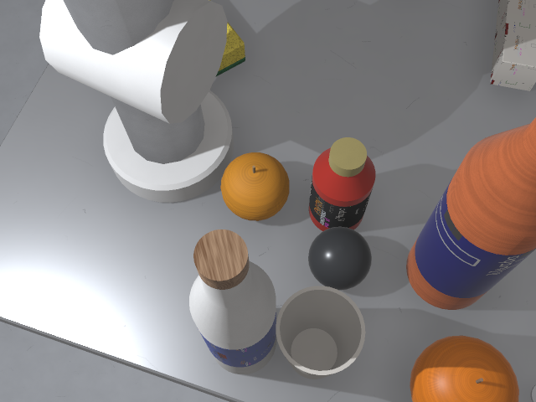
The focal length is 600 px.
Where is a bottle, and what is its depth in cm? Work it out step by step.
Pixel: (233, 303)
Opposite edges: (189, 301), (275, 301)
Span in pixels = 275 - 189 = 86 px
Actual span ~ 5.7 cm
Depth = focal length * actual span / span in pixels = 600 * 5.7 / 86 = 39.8 cm
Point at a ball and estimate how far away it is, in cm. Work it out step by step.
Pixel: (339, 258)
Opposite edges: (308, 258), (371, 258)
Span in pixels = 371 - 308 = 63 px
Actual span ~ 5.5 cm
Depth = focal length * actual span / span in pixels = 600 * 5.5 / 63 = 52.4 cm
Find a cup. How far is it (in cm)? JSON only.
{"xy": [320, 332], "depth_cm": 54.0}
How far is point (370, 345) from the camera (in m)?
0.538
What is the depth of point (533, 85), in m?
0.637
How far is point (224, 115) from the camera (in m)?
0.599
